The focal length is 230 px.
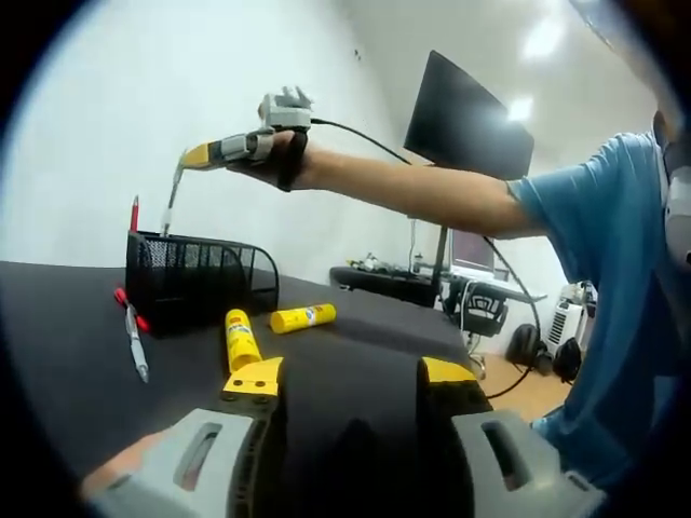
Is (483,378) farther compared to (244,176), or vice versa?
(483,378)

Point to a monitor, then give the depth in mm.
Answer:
(468, 126), 559 mm

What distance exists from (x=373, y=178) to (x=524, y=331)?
7.853ft

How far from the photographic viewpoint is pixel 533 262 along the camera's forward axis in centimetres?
180.6

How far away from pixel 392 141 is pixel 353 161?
2.104 metres

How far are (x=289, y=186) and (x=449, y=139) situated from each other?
0.518 meters

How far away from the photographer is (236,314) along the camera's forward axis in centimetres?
23.1

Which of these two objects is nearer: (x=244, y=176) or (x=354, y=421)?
(x=354, y=421)

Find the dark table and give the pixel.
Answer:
(76, 357)

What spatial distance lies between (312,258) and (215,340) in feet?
3.312

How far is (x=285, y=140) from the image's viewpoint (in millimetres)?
260

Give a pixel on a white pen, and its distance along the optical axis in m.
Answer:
(171,200), 0.245 m

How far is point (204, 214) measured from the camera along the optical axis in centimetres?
58.1

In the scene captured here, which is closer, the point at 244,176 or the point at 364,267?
the point at 244,176

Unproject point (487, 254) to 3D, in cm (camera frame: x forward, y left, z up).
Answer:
(70.7, -49.0, 1.5)

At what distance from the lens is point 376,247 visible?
6.680ft

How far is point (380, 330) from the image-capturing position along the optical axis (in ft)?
1.173

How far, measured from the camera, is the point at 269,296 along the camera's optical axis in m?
0.359

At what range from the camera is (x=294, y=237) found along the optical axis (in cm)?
103.6

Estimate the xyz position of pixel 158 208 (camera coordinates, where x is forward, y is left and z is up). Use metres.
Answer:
(0.421, 0.486, 0.126)
